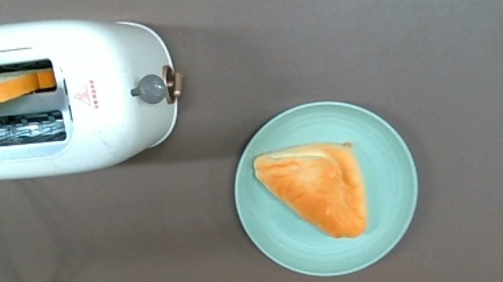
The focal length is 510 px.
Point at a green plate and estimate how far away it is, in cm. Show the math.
Pixel: (286, 238)
Endpoints: (240, 160), (411, 217)
Apparent span = √((411 − 240)² + (217 − 160)²) = 180 px
Real span ≈ 20.1 cm
Distance from the camera = focal length × real span / apparent span = 510 × 20.1 / 180 = 57.0 cm
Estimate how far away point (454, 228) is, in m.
0.58
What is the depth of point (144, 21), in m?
0.56
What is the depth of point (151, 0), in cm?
54.9
